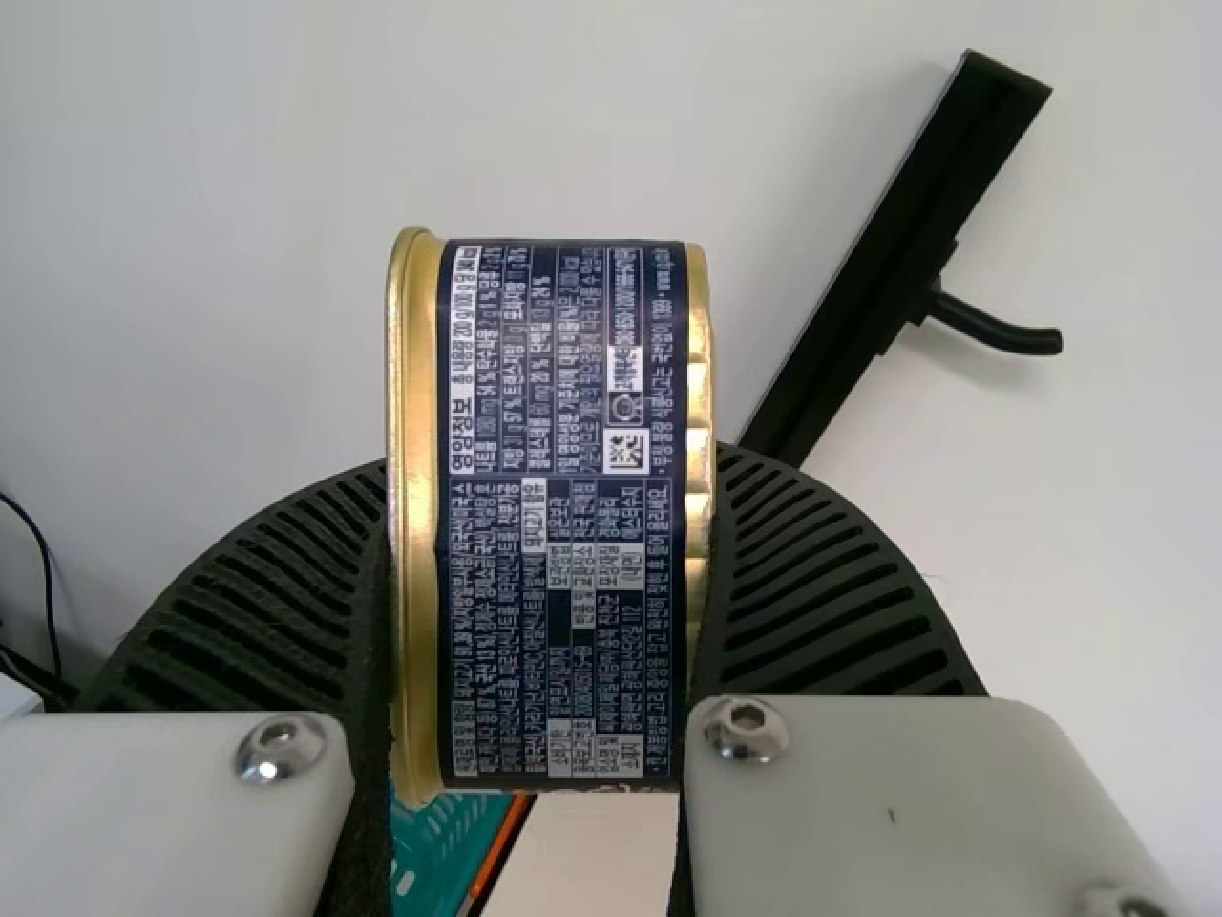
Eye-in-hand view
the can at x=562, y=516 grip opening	46 millimetres
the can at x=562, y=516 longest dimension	80 millimetres
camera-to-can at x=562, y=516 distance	105 millimetres
